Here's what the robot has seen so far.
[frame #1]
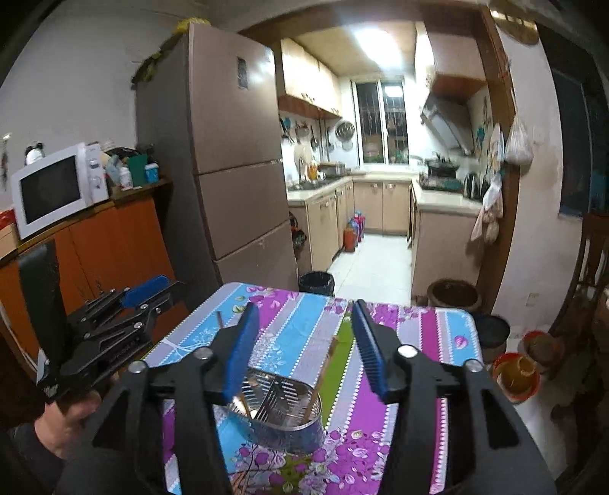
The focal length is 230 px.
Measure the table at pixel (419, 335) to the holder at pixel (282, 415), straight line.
Around 0.35m.

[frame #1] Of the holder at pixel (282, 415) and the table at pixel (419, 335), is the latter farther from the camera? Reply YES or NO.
YES.

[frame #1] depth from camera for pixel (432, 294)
Roughly 1.29m from the viewpoint.

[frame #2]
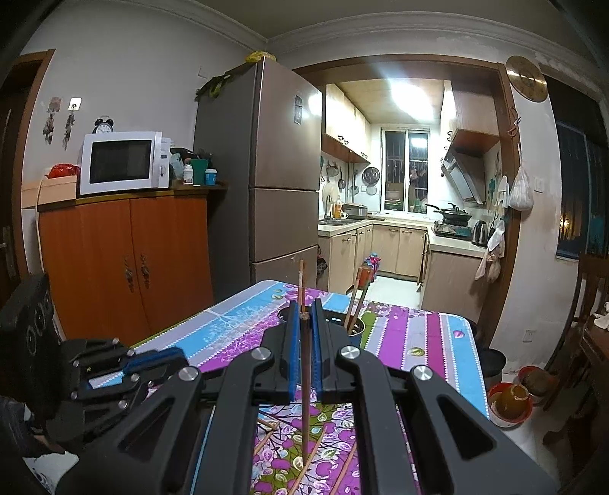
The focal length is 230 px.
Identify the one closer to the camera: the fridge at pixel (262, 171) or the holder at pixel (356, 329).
Should be the holder.

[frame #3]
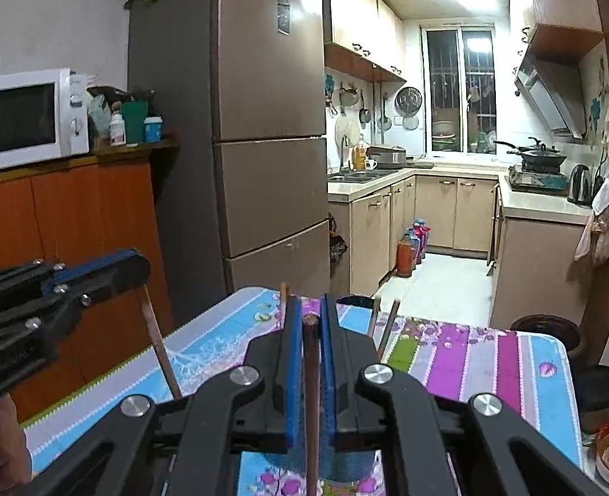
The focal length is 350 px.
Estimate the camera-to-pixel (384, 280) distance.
Around 2.66m.

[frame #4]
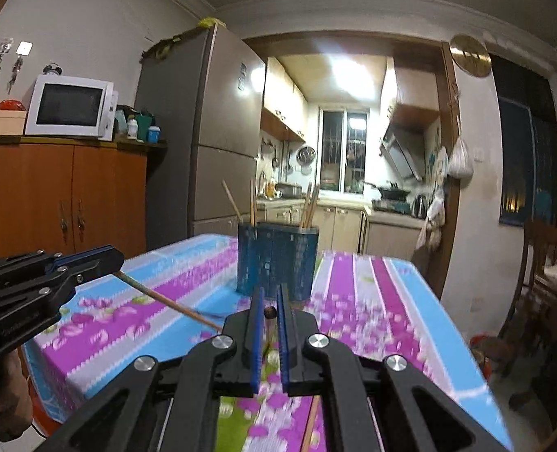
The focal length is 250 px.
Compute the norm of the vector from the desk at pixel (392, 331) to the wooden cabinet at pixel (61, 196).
About 1.06m, straight-line.

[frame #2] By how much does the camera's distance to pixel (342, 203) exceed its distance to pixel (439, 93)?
Around 1.64m deeper.

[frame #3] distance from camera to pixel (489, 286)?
Depth: 2.41m.

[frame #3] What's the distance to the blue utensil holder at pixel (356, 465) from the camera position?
The depth is 0.35m.

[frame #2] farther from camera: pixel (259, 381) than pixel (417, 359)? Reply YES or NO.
NO.

